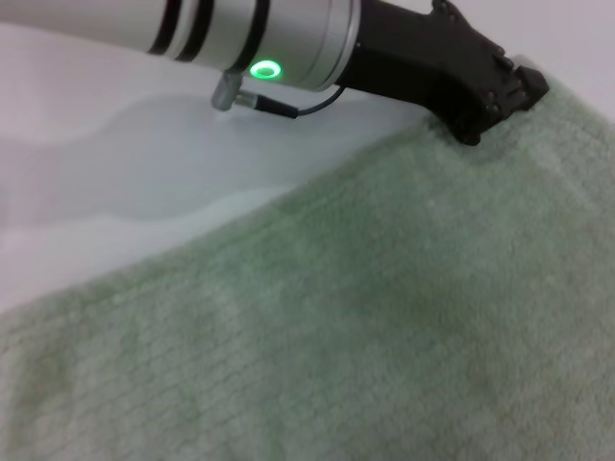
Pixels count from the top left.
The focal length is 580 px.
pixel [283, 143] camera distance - 35.5 cm.
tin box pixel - Can't see any tin box.
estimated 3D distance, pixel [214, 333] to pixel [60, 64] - 23.4 cm.
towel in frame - YES.
